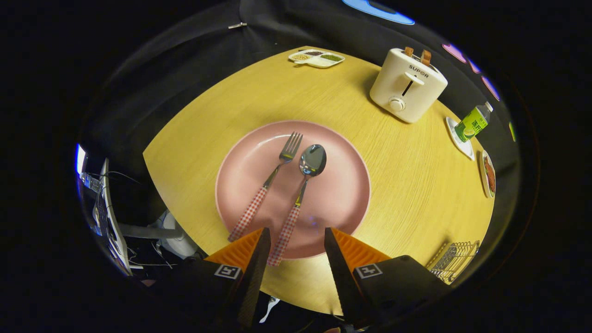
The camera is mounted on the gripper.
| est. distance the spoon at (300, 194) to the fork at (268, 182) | 4.9 centimetres |
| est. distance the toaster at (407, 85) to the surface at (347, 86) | 17.8 centimetres |
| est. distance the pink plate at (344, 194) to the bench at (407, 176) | 13.4 centimetres |
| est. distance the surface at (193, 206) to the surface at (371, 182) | 30.1 centimetres |
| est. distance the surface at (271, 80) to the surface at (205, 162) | 29.9 centimetres |
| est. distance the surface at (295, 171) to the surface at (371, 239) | 16.6 centimetres |
